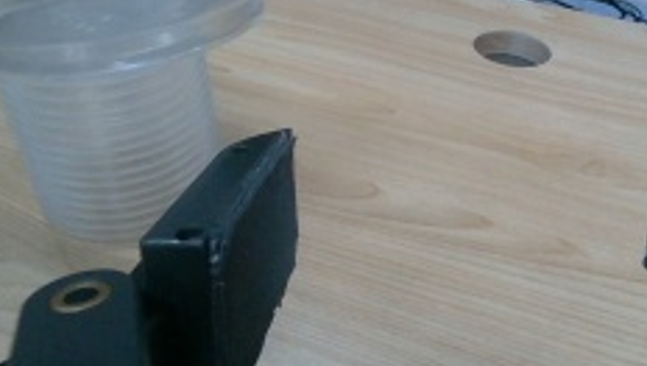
The real-world distance between the spot at pixel (389, 12) and the spot at pixel (358, 280) is approximately 24 cm.
Looking through the camera, the spot at pixel (112, 138) is about 22 cm away.
The z-distance from the camera to the spot at pixel (299, 266) is 23 cm.
Of the spot at pixel (389, 12) and the spot at pixel (34, 40), nearest the camera position is the spot at pixel (34, 40).
The camera is separated from the spot at pixel (224, 118) by 31 cm.
